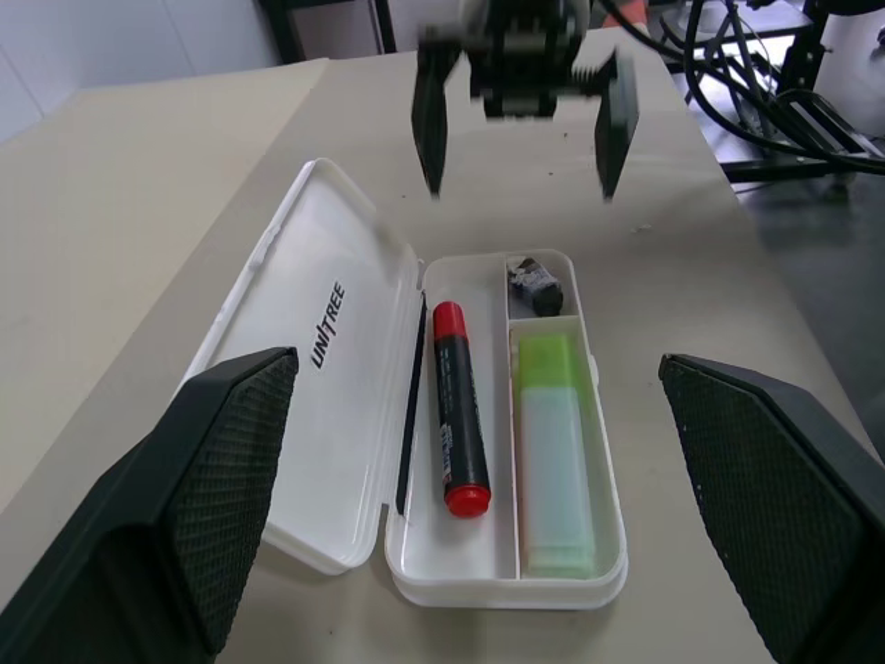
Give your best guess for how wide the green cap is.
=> 2.5 centimetres
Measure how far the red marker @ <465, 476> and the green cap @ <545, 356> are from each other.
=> 7.7 centimetres
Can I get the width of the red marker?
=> 1.7 centimetres
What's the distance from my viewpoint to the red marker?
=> 21.3 centimetres
